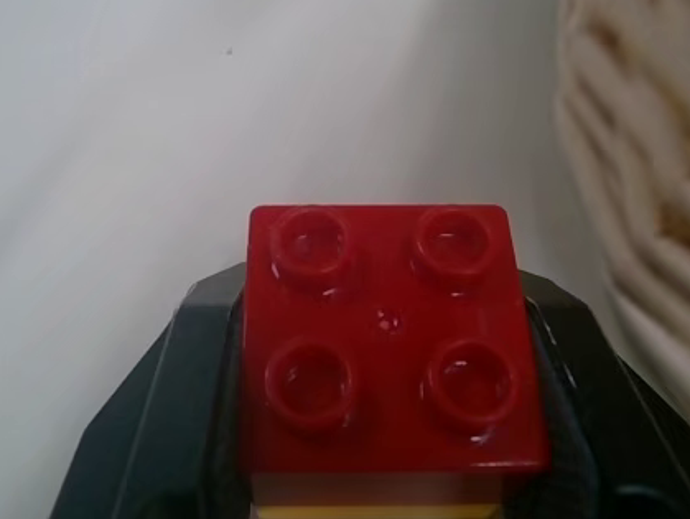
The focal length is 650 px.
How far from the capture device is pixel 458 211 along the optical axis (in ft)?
0.251

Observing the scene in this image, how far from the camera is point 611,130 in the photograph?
9.4 cm

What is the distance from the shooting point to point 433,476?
0.068m

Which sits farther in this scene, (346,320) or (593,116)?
(593,116)

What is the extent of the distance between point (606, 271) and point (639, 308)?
10 millimetres

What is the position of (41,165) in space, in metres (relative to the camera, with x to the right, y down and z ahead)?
(-0.061, -0.019, 0.127)

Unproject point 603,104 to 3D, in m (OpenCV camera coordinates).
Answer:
(0.038, -0.023, 0.096)

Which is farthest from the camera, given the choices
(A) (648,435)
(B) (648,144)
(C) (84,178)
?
(C) (84,178)

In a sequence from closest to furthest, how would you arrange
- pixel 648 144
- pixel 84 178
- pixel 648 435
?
pixel 648 435 < pixel 648 144 < pixel 84 178

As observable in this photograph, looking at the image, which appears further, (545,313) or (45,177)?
(45,177)

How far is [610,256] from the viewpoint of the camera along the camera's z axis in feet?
0.321

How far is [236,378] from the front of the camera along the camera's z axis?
6.9 centimetres

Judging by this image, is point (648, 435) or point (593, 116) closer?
point (648, 435)

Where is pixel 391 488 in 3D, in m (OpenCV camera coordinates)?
(0.005, 0.025, 0.071)

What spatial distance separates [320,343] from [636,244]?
4.9 cm

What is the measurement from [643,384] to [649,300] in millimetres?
27

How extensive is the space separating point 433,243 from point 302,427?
2.6 cm

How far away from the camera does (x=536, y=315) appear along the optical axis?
76 mm

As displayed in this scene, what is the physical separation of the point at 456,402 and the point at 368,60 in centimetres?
8.9

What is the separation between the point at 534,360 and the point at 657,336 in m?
0.030

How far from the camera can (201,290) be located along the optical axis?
8.0 cm

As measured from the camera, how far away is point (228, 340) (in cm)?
7.2

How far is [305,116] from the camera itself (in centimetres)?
13.2
